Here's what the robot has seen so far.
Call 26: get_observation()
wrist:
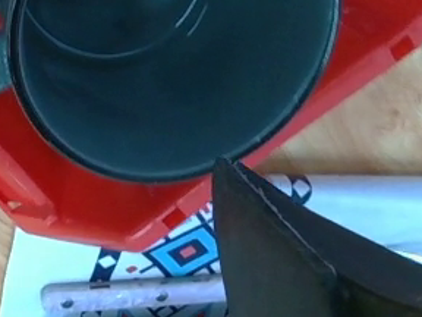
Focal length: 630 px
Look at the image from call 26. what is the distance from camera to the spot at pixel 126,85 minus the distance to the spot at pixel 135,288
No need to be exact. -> I'd say -9 cm.
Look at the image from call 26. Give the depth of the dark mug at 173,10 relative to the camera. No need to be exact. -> Somewhere near 24 cm.
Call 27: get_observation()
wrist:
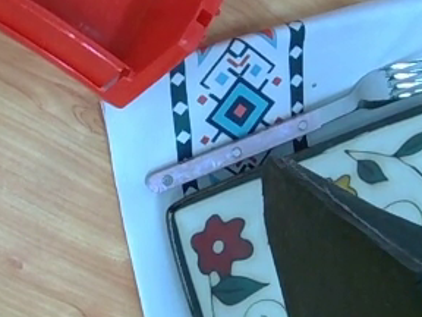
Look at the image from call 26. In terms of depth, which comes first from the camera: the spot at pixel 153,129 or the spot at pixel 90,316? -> I'd say the spot at pixel 153,129.
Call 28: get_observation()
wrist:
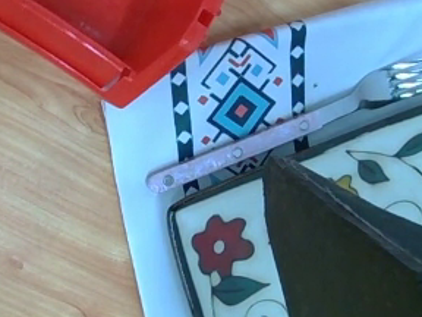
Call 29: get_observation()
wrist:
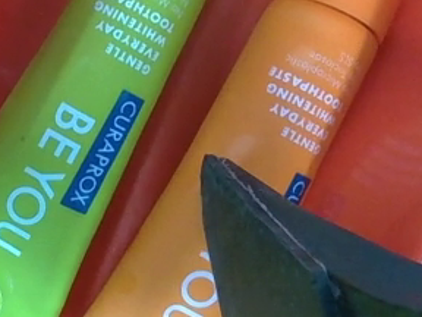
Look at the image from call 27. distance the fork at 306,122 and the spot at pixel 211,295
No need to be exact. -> ~12 cm
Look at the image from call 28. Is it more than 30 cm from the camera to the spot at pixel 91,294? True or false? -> true
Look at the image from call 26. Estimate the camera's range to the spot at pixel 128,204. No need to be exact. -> Roughly 21 cm from the viewpoint.
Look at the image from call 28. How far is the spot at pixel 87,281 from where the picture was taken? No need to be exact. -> 38 cm.
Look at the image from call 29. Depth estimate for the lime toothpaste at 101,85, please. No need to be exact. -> Maybe 15 cm.
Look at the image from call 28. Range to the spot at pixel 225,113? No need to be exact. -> 39 cm from the camera.
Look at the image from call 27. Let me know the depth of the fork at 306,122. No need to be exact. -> Depth: 41 cm.
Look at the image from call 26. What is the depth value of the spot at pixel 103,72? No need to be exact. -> 23 cm from the camera.
